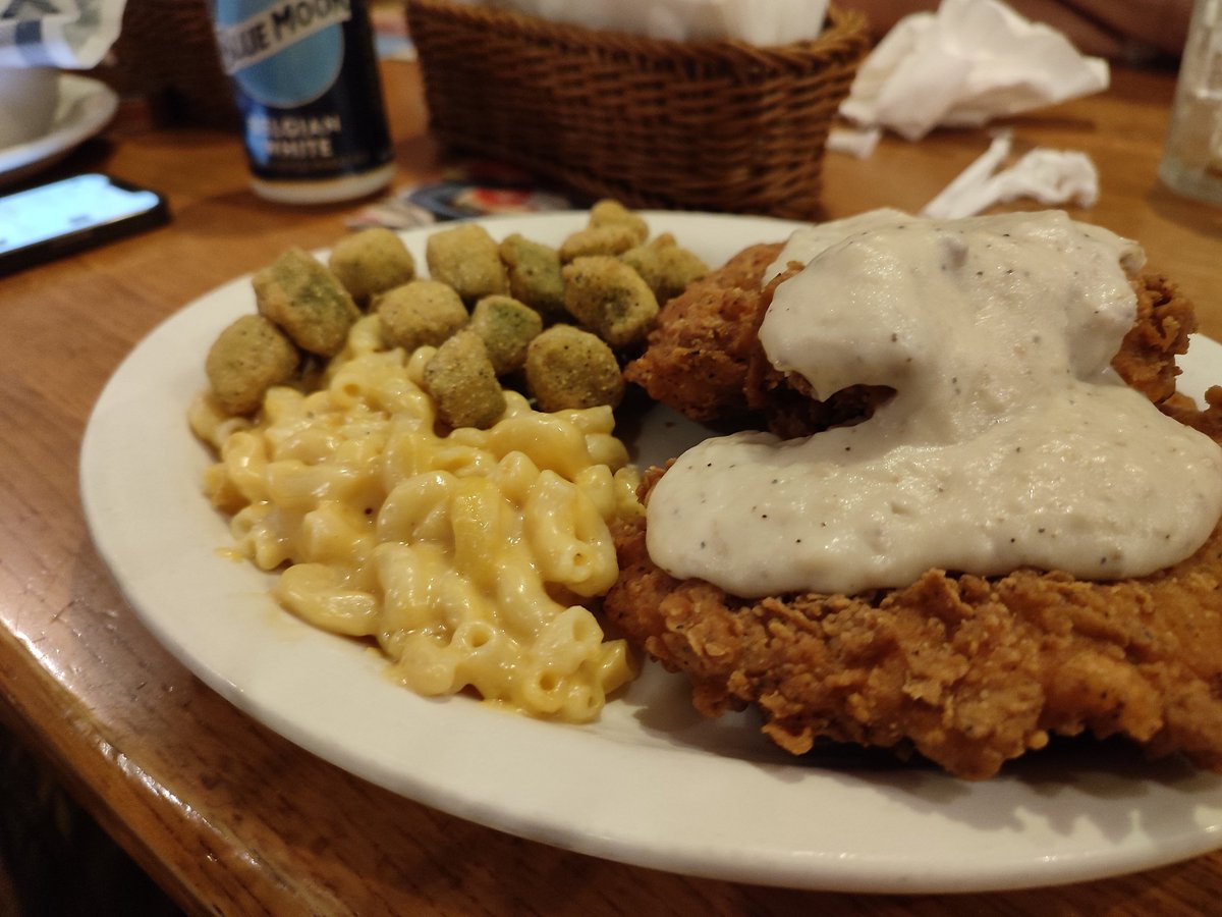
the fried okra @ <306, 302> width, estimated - 0.019 meters
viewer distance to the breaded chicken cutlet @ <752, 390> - 0.281 meters
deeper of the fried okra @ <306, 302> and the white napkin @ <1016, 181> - the white napkin
